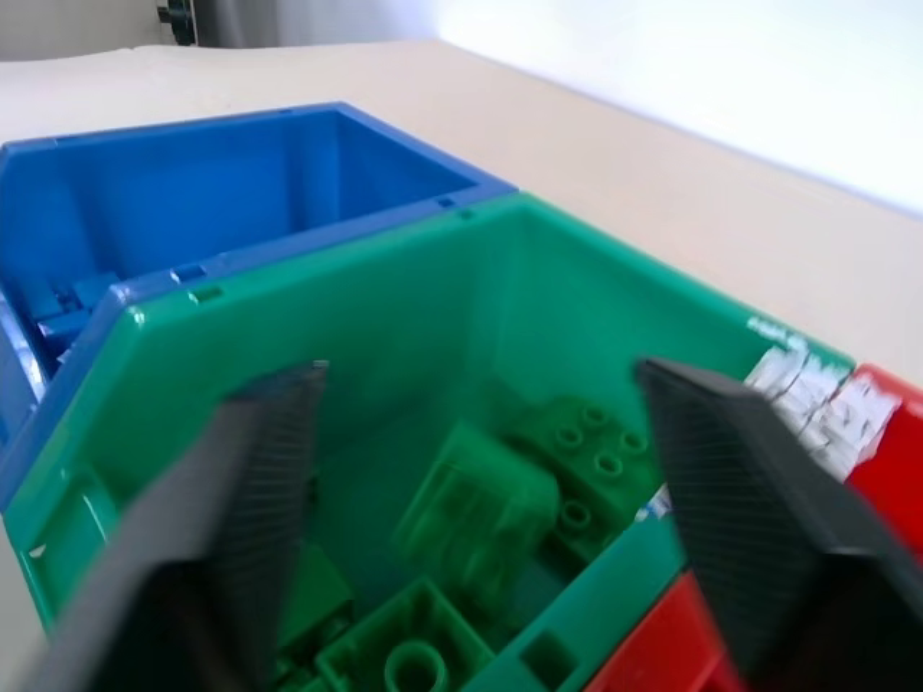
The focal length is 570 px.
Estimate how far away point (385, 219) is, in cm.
18.0
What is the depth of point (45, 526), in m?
0.126
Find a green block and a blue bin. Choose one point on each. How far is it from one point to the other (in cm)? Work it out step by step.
Green block: pixel (482, 512), depth ≈ 16.1 cm
Blue bin: pixel (120, 216), depth ≈ 22.9 cm
Gap in the image plane ≈ 17.4 cm
Depth gap = 22.9 - 16.1 = 6.8 cm
Total distance = √(gap in the image plane² + depth gap²) = √(17.4² + 6.8²) = 18.7 cm
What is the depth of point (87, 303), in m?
0.214
